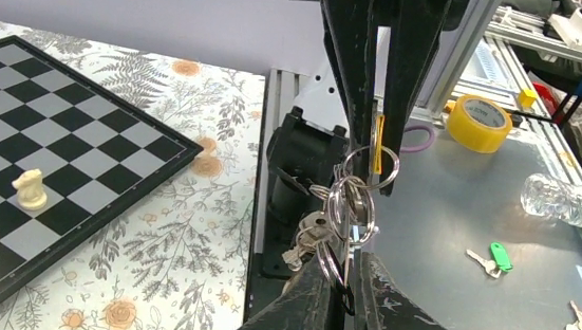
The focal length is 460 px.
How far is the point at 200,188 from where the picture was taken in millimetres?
579

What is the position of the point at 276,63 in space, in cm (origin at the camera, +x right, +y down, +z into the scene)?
(-2.2, -16.9, 79.8)

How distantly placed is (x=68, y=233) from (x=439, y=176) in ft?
1.641

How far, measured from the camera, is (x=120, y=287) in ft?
1.531

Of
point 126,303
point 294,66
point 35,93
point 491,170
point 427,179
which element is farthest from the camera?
point 294,66

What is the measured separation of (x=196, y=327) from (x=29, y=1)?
1.868ft

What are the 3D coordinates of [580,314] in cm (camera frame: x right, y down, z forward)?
(38.2, 19.6, 53.7)

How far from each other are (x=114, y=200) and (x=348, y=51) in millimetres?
423

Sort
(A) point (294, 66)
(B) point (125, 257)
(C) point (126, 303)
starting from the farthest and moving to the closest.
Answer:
(A) point (294, 66) → (B) point (125, 257) → (C) point (126, 303)

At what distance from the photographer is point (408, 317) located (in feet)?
0.276

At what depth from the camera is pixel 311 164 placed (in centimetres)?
46.3

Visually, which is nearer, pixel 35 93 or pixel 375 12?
pixel 375 12

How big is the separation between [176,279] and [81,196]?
5.36 inches

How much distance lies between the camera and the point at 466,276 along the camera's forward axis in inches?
21.74

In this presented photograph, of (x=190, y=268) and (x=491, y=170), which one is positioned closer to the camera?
(x=190, y=268)

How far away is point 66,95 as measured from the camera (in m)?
0.622

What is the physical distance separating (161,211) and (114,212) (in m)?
0.052

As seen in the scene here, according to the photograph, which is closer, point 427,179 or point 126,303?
point 126,303

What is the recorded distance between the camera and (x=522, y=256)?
23.54 inches

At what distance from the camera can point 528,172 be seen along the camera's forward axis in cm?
74.4

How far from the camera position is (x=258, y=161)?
635 millimetres

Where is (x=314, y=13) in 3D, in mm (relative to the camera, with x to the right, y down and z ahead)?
(39, -236, 736)

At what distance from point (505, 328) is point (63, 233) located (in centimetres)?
49.8
